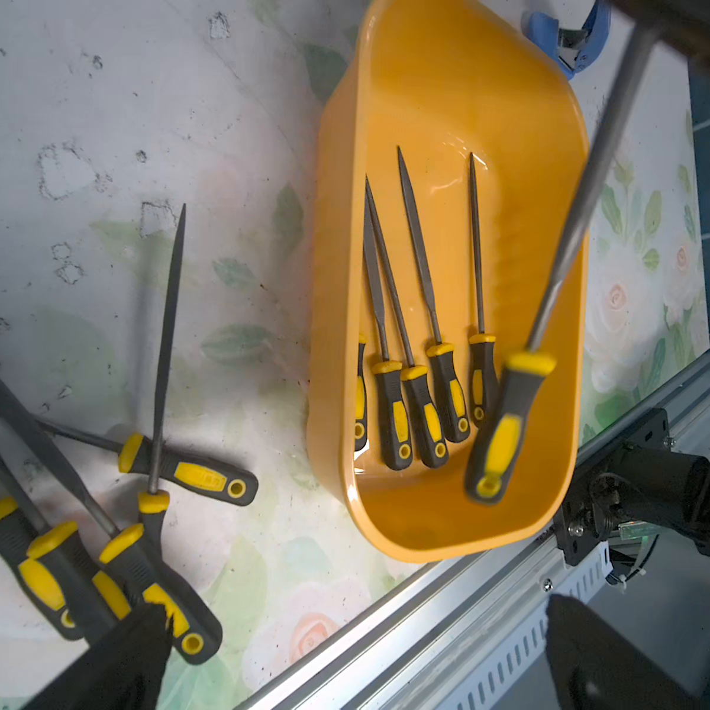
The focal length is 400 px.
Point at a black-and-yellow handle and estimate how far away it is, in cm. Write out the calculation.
Position in the image: (129, 555)
Endpoints: (116, 536), (215, 653)
Size in pixels = √((215 − 116)² + (653 − 536)²) = 153 px
Physical size ≈ 6.0 cm
Distance from the camera = focal length × physical size ÷ size in pixels = 400 × 6.0 ÷ 153 = 15.7 cm
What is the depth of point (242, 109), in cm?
19.3
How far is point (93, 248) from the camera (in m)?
0.165
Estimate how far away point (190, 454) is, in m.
0.188
